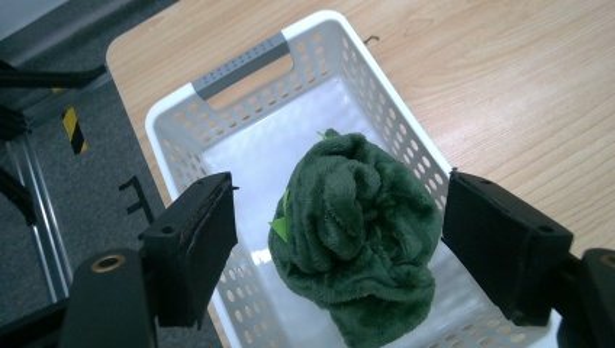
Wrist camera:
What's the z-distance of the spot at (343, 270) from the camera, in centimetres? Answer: 19.3 centimetres.
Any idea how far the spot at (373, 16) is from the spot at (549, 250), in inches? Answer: 12.2 inches.
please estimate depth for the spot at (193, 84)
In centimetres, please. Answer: 24.1 centimetres.
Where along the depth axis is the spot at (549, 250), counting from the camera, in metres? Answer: 0.066 metres.
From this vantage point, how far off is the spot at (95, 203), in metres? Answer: 1.004 metres.
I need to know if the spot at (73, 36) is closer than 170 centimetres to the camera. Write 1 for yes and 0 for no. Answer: 1
